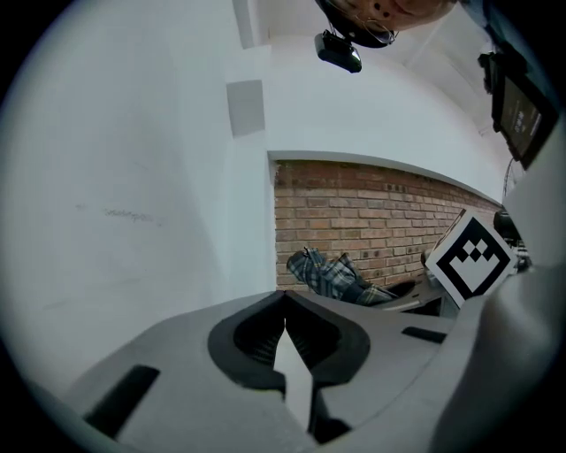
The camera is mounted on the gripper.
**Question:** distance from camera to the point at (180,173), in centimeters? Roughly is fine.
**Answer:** 24 cm

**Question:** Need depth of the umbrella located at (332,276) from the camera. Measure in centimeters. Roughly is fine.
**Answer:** 18 cm

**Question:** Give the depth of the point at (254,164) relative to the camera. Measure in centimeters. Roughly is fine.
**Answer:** 51 cm

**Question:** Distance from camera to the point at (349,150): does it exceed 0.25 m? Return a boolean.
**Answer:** true

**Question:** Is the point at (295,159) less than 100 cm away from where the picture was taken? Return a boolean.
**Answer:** true

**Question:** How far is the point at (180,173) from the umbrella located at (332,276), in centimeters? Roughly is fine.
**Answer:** 35 cm

